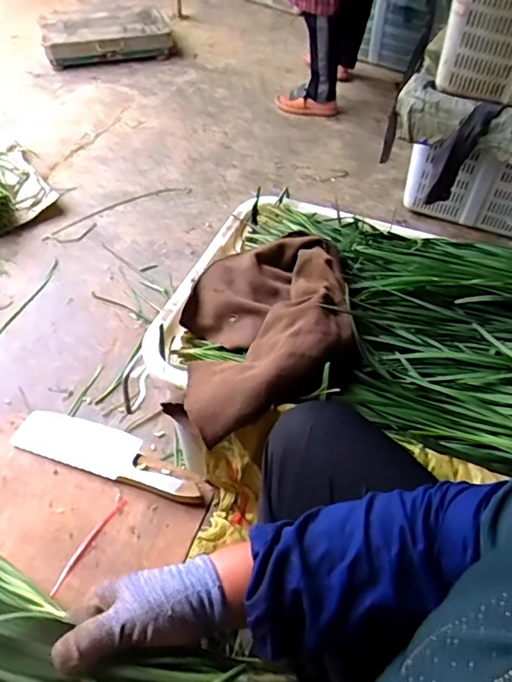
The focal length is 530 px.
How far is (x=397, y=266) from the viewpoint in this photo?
0.87 meters

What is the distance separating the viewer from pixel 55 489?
0.71 meters

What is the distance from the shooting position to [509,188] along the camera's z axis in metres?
1.51

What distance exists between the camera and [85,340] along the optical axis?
1.24m

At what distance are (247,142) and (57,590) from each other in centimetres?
161.0

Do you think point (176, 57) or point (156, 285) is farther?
point (176, 57)

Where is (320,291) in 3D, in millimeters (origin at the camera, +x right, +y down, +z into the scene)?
(96, -74, 794)

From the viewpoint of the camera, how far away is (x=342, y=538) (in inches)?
17.30

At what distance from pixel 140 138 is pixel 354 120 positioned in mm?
835

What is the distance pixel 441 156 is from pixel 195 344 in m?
0.98

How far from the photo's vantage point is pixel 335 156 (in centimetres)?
191.1

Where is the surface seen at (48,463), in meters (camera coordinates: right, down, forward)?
(-0.286, 0.169, 0.734)

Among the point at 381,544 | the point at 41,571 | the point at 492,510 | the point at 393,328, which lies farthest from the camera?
the point at 393,328

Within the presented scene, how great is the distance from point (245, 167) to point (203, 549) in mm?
1272

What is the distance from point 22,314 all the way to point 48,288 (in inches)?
4.04

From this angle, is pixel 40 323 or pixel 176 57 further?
pixel 176 57

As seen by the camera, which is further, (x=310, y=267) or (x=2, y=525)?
(x=310, y=267)

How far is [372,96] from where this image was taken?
222.4cm

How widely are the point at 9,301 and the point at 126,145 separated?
0.78 meters

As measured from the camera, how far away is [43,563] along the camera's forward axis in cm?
65.3

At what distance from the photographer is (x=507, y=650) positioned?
26.3cm

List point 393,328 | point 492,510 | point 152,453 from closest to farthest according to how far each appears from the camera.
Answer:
1. point 492,510
2. point 393,328
3. point 152,453

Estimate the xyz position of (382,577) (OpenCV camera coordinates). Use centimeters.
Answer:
(10.1, 18.9, 42.5)
